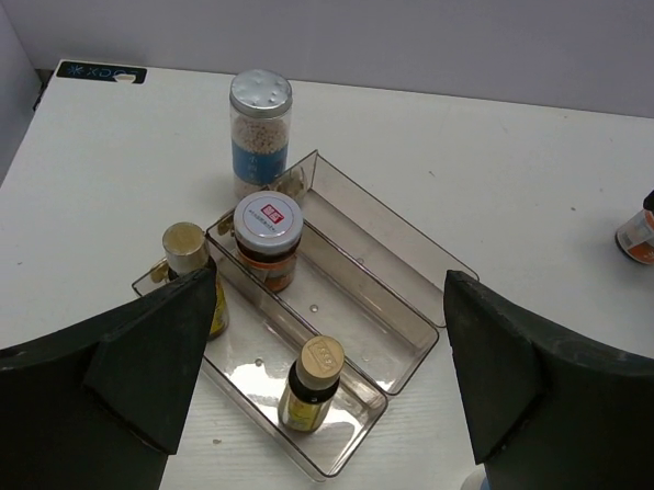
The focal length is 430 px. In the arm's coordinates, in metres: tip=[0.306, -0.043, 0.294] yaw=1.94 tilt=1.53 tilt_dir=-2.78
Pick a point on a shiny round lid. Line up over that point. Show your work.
Shiny round lid: pixel (320, 361)
Going straight down, the gripper lands at: (274, 443)
Offset right in the image ≈ 0.017 m
Offset up in the image ≈ 0.019 m
Image right, in the arm's axes = (cos(yaw), sin(yaw)) = (cos(1.94), sin(1.94)) = (-0.361, 0.933)
Image up, in the arm's axes = (-sin(yaw), cos(yaw)) = (-0.933, -0.361)
Move = offset right * image right + offset up * image up = 0.017 * (-0.361, 0.933) + 0.019 * (-0.933, -0.361) = (-0.024, 0.009) m
Goal = tip + move = (0.306, -0.043) + (-0.024, 0.009) = (0.282, -0.034) m
Length of the move = sqrt((-0.024)^2 + 0.009^2) = 0.026 m
Lined up before the move (within 0.02 m)? 0.026 >= 0.02, so no
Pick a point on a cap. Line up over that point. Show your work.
Cap: pixel (259, 92)
Going straight down, the gripper lands at: (274, 443)
Offset right in the image ≈ -0.050 m
Offset up in the image ≈ 0.266 m
Image right, in the arm's axes = (cos(yaw), sin(yaw)) = (cos(1.94), sin(1.94)) = (-0.361, 0.933)
Image up, in the arm's axes = (-sin(yaw), cos(yaw)) = (-0.933, -0.361)
Move = offset right * image right + offset up * image up = -0.050 * (-0.361, 0.933) + 0.266 * (-0.933, -0.361) = (-0.230, -0.143) m
Goal = tip + move = (0.306, -0.043) + (-0.230, -0.143) = (0.076, -0.186) m
Length of the move = sqrt((-0.230)^2 + (-0.143)^2) = 0.271 m
Lined up before the move (within 0.02 m)? 0.271 >= 0.02, so no
